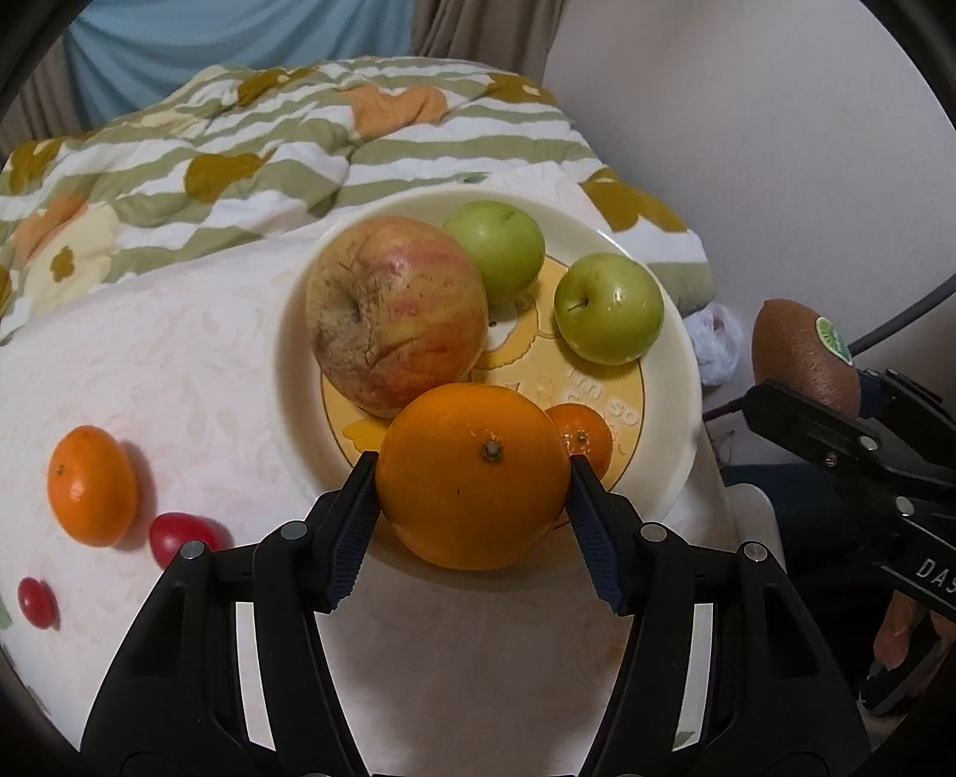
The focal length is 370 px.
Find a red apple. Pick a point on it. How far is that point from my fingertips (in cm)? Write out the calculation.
Where the fingertips would meet: pixel (475, 462), depth ≈ 13.1 cm
Red apple: pixel (396, 306), depth ≈ 10.5 cm
Ahead = object depth - fingertip depth = 10.5 - 13.1 = -2.6 cm
Right of the fingertips ≈ -2.3 cm
Down from the fingertips ≈ -5.2 cm
Total distance = sqrt(ahead^2 + right^2 + down^2) = sqrt((-2.6)^2 + (-2.3)^2 + (-5.2)^2) = 6.3 cm
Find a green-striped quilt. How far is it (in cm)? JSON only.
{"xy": [244, 155], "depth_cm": 46.2}
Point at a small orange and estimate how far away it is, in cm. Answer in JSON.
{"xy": [472, 473], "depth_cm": 8.6}
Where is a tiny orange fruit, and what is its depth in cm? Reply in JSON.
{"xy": [585, 435], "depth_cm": 13.2}
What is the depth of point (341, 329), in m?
0.11
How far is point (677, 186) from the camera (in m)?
0.63
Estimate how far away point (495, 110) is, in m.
0.65
